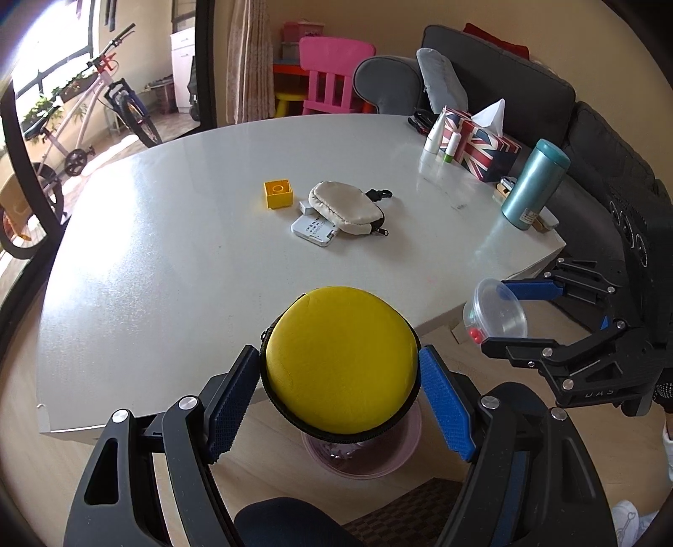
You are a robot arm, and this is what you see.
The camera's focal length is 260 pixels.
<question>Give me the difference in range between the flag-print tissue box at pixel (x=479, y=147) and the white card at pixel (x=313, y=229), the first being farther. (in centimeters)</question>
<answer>About 12.8 cm</answer>
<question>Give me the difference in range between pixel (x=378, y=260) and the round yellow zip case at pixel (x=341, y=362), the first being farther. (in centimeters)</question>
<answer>About 16.8 cm</answer>
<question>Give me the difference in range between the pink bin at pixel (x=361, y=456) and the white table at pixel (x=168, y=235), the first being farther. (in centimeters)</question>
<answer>About 24.6 cm</answer>
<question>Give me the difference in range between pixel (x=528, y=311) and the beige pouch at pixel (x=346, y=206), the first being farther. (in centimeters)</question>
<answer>About 57.0 cm</answer>
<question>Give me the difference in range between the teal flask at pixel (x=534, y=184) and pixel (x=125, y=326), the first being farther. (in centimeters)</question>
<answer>About 11.1 cm</answer>
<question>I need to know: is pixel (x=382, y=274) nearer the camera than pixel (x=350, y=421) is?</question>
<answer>No</answer>
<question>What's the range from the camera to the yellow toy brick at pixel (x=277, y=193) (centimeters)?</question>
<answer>About 28.5 cm</answer>
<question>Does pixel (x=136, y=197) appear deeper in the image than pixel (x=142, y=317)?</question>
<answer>Yes</answer>
